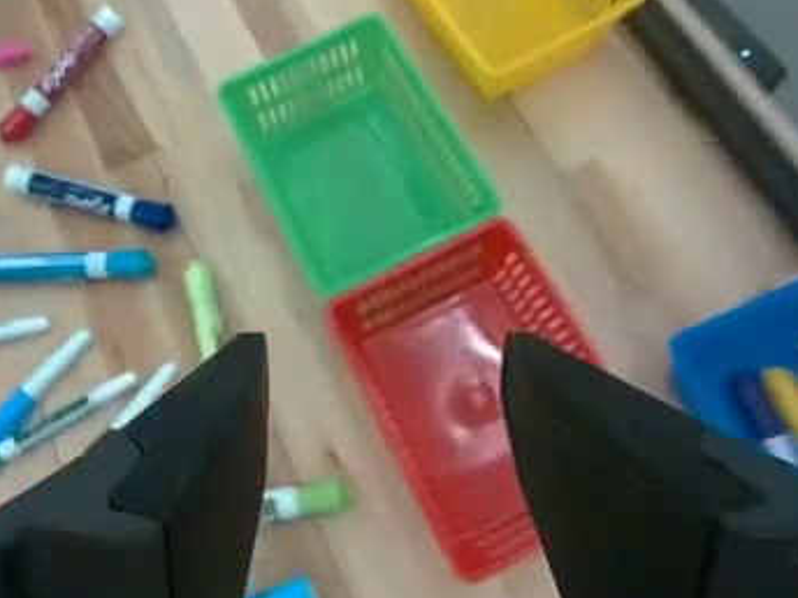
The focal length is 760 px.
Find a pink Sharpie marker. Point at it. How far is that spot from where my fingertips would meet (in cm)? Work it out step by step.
Where the fingertips would meet: pixel (386, 357), depth ≈ 10.9 cm
Pink Sharpie marker: pixel (86, 49), depth ≈ 52.8 cm
Ahead = object depth − fingertip depth = 52.8 − 10.9 = 41.9 cm
Right of the fingertips ≈ -16.9 cm
Down from the fingertips ≈ -14.5 cm
Total distance = √(ahead² + right² + down²) = √(41.9² + (-16.9)² + (-14.5)²) = 47.4 cm
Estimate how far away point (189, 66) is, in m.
0.529
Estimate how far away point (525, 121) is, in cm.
48.4
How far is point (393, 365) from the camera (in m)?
0.433
